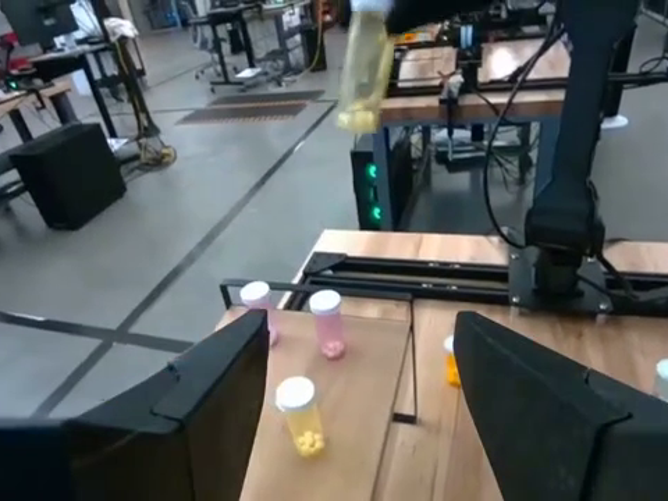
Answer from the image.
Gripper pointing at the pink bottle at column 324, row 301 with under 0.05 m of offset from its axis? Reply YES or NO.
NO.

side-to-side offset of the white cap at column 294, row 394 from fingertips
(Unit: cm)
3.5 cm to the left.

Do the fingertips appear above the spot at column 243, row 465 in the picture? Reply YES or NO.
YES.

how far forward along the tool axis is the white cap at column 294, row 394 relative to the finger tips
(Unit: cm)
15.6 cm.

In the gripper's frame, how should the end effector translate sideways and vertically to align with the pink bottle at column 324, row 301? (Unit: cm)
1.5 cm to the left and 11.2 cm down.

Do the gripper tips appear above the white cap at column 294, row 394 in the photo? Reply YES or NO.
YES.

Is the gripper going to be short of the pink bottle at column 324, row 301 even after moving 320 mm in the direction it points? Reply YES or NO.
NO.

